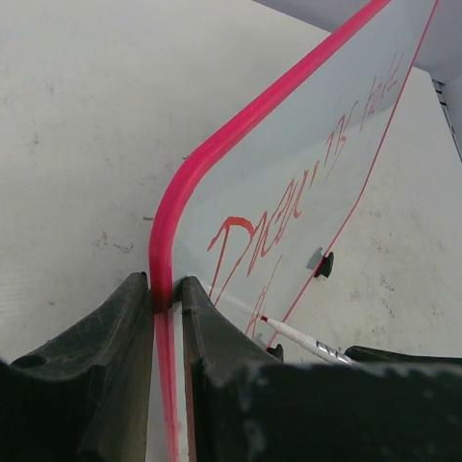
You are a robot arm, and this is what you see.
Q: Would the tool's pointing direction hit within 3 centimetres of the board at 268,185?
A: no
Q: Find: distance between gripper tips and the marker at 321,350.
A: 19.7 centimetres
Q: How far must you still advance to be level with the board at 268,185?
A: 5.1 centimetres
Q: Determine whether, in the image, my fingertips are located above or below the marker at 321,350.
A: above
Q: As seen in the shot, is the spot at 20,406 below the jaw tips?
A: yes
